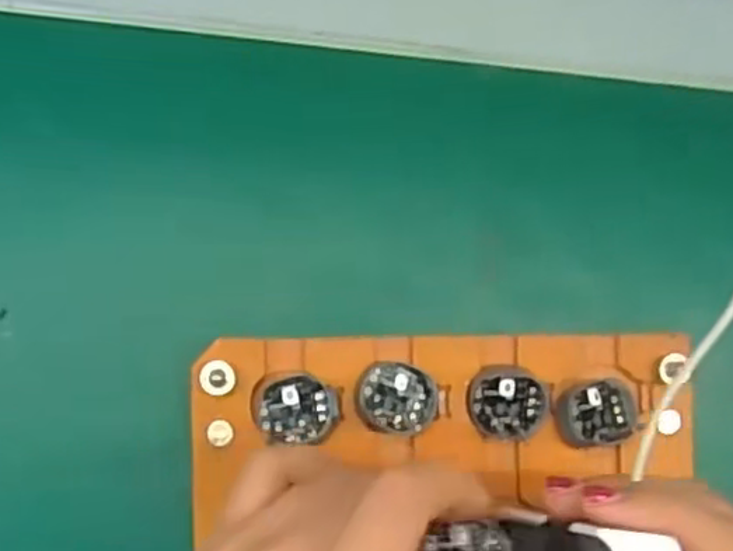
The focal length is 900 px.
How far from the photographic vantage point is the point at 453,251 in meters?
0.363

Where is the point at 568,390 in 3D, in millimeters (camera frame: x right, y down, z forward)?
(77, 44, 339)

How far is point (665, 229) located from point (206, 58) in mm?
194

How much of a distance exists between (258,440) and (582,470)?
123mm

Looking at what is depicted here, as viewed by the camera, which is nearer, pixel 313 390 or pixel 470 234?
pixel 313 390

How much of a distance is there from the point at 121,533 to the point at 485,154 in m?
0.207

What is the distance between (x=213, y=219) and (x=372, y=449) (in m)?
0.108

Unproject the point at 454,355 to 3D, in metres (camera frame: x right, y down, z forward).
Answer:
(0.033, 0.031, 0.336)

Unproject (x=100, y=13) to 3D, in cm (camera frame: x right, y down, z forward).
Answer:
(-10.0, -9.7, 36.0)

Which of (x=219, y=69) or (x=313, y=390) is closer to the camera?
(x=313, y=390)

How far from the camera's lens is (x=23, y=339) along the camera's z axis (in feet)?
1.119

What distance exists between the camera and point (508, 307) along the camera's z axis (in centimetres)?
35.9

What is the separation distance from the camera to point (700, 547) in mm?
234

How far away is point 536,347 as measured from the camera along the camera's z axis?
342 mm

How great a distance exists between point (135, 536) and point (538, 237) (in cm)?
19.9

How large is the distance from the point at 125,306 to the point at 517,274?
154 mm

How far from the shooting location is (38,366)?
343 millimetres

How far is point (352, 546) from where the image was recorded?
0.720 feet

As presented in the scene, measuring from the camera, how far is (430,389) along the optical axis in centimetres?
33.0

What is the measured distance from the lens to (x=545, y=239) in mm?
366
